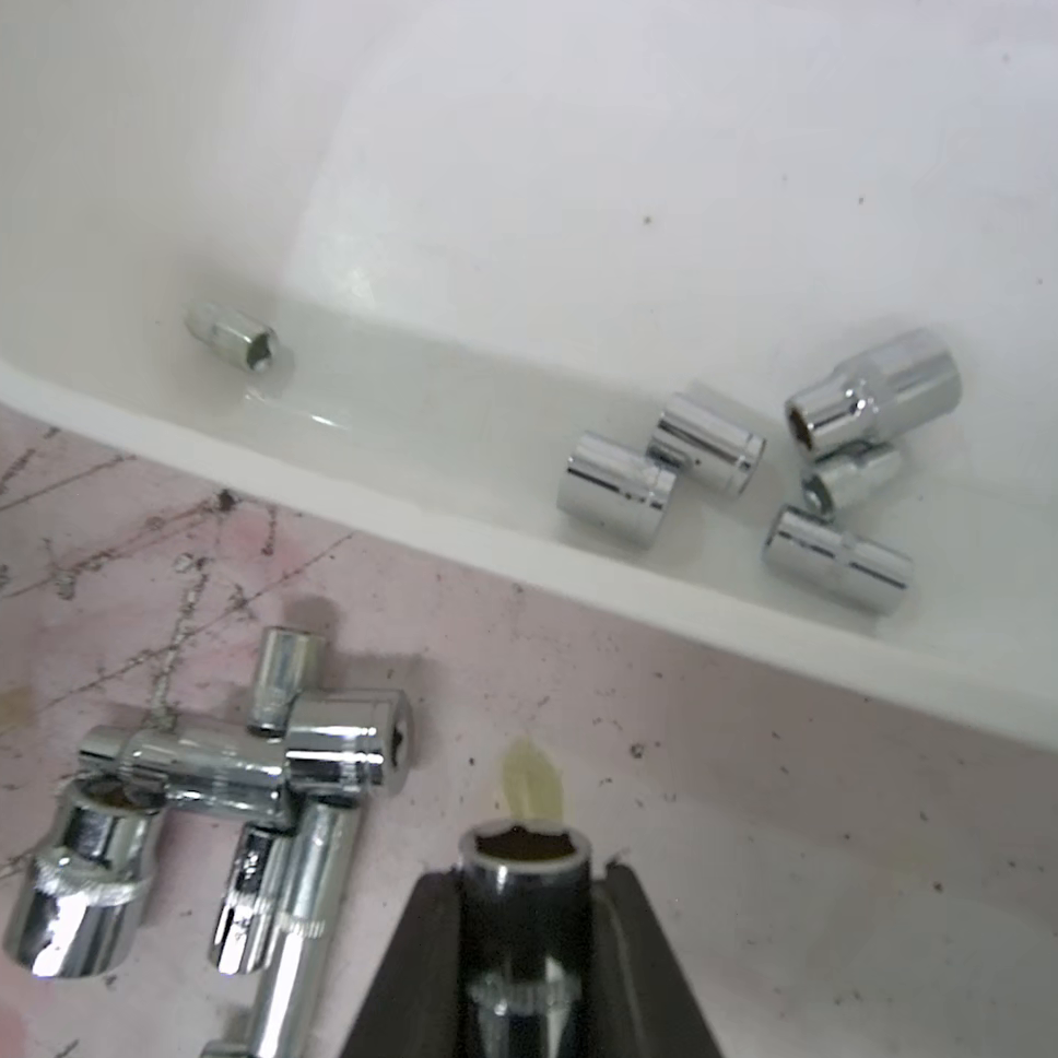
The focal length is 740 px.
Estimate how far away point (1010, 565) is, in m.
0.148
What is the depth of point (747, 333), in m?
0.161
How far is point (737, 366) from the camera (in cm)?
16.1
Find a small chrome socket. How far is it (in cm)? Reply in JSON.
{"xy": [618, 483], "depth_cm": 15.4}
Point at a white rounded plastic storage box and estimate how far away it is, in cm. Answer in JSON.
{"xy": [603, 128], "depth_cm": 17.5}
